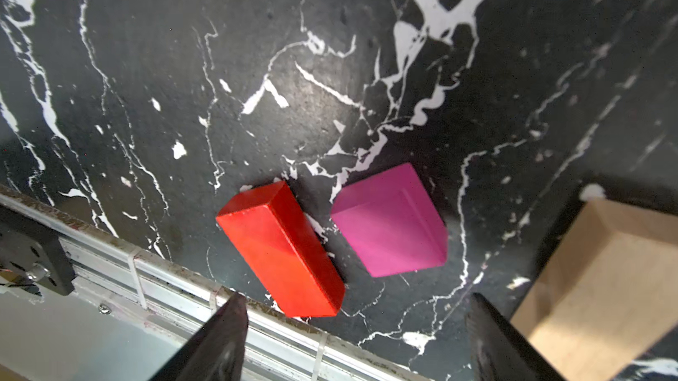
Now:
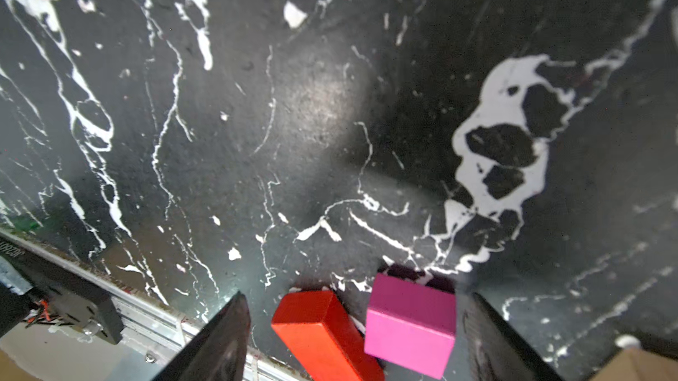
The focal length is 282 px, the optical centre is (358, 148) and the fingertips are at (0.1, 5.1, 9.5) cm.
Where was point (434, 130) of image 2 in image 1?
out of view
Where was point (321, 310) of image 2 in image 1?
[269, 194]
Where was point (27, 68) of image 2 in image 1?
out of view
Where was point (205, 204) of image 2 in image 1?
[142, 82]
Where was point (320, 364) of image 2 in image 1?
[271, 264]
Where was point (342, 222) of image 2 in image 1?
[287, 78]
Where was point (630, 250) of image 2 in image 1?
[591, 59]
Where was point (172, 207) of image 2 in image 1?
[107, 94]
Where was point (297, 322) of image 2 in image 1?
[243, 208]
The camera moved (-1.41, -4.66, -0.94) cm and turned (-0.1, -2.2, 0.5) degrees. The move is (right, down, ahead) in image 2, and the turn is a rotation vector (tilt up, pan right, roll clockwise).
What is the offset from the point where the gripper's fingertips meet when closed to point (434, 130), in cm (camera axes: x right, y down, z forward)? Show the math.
Same point in image 1: out of view, so can't triangulate
Depth ≈ 7.6 cm
Right of the camera = (x - centre x) * depth / focal length = (434 - 358) * 7.6 / 282 = 2.0 cm
Down from the camera = (y - centre y) * depth / focal length = (130 - 148) * 7.6 / 282 = -0.5 cm
From the fingertips = (right, down, depth) - fingertips = (2.0, -0.5, 7.6) - (0.1, 5.1, 9.5) = (1.9, -5.6, -1.9) cm
Would the fingertips close on that exact spot? no
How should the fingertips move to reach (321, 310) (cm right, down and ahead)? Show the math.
Same point in image 1: (269, 194)
Lens distortion: small
Without the rotation = (269, 194) rotated by (0.1, 2.2, -0.5) degrees = (281, 194)
Parallax in y = 194 - 310 = -116 px
Pixels from centre = 194 - 148 = 46 px
Depth = (focal length * move down - pixels from centre * move ahead) / parallax = (282 * (-4.66) - 46 * (-0.94)) / (-116) = (-1314.12 - (-43.24)) / (-116) = -1270.88 / (-116) = 11.0 cm
Right of the camera ≈ -1.4 cm
Down from the camera ≈ 6.0 cm
From the fingertips = (right, down, depth) - fingertips = (-1.4, 6.0, 11.0) - (0.1, 5.1, 9.5) = (-1.5, 0.9, 1.5) cm
Would the fingertips close on that exact spot? maybe
